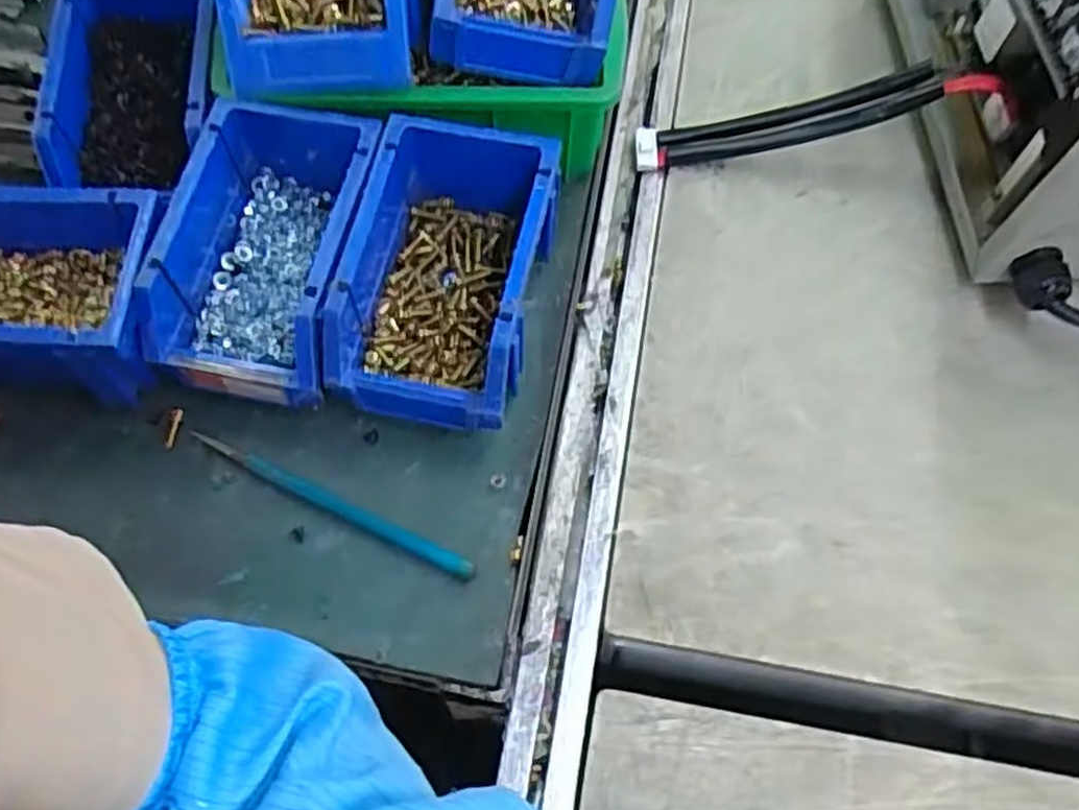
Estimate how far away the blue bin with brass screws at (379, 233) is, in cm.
45.1
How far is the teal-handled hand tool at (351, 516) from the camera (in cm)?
43.4
